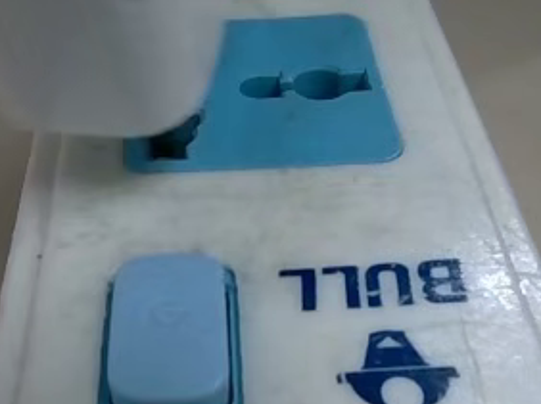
Operator: What's the camera depth reading for the power strip @ x=279, y=337?
Robot: It's roughly 6.9 cm from the lens.
Operator: How far apart are the blue switch @ x=173, y=341 and the power strip @ x=279, y=337 in real space, point to point?
Robot: They're about 1.0 cm apart.
Operator: Please tell me the depth of the blue socket @ x=309, y=106 as seen from the camera.
Robot: That's 9.5 cm.
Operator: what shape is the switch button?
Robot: a rounded rectangle
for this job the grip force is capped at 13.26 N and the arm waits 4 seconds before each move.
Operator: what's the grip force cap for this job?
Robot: the grip force is capped at 13.26 N.
Operator: Determine the additional camera distance of pixel x=240, y=104 over the blue switch @ x=173, y=341.
Robot: 2.9 cm more distance.
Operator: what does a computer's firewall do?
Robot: blocks unwanted network traffic
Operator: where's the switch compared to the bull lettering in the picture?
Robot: the switch is to the left of the bull lettering.
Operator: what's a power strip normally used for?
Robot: plugging in several electrical devices
